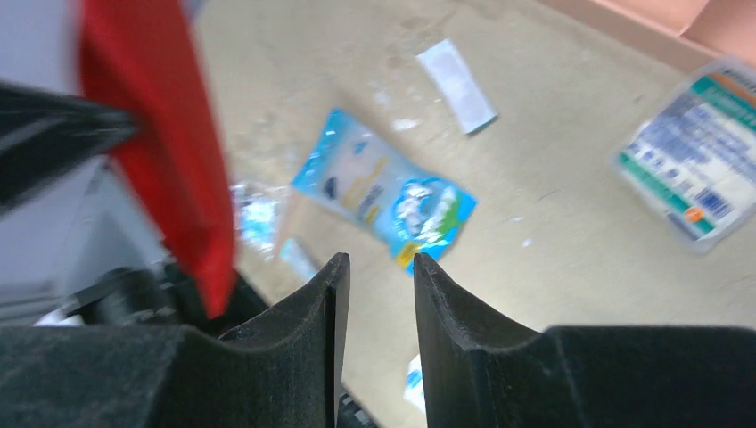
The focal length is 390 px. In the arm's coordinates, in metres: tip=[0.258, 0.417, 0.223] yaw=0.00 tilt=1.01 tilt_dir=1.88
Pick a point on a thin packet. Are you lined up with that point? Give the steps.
Thin packet: at (357, 177)
Where the gripper would land, going straight down: (486, 246)
Gap right in the image ≈ -0.118 m
Gap up in the image ≈ 0.064 m
Image right, in the arm's axes = (cos(yaw), sin(yaw)) = (cos(0.00), sin(0.00)) = (1.000, 0.000)
Image up, in the arm's axes = (-sin(yaw), cos(yaw)) = (0.000, 1.000)
Move = gap right × image right + gap up × image up = -0.118 × (1.000, 0.000) + 0.064 × (0.000, 1.000) = (-0.118, 0.064) m
Goal = tip + move = (0.258, 0.417) + (-0.118, 0.064) = (0.140, 0.481) m
Distance to move = √((-0.118)² + 0.064²) = 0.134 m
Lined up (within 0.02 m)? 0.134 ≥ 0.02, so no
